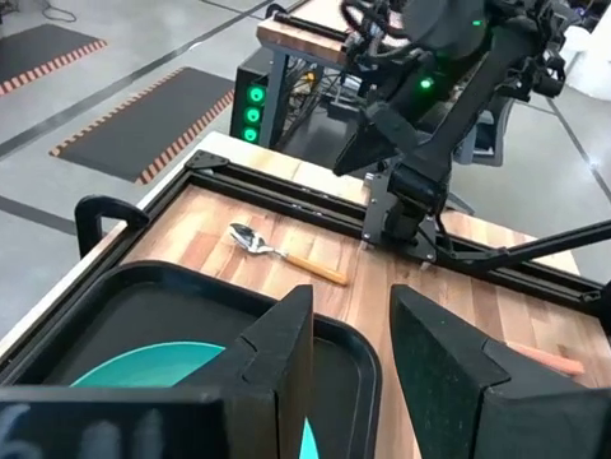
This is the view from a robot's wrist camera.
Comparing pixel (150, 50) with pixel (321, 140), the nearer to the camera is pixel (321, 140).
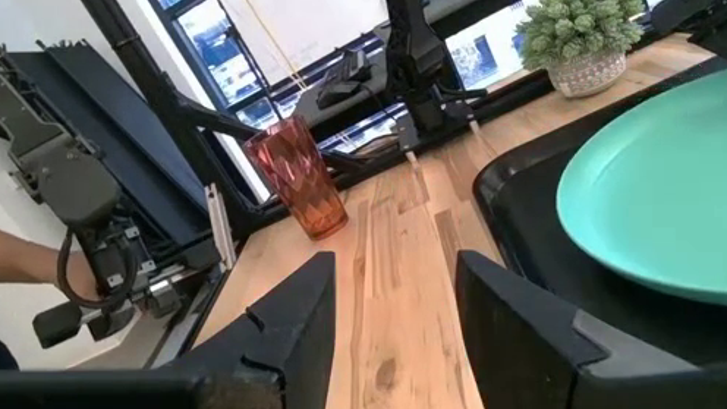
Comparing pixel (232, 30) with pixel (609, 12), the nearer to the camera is pixel (609, 12).
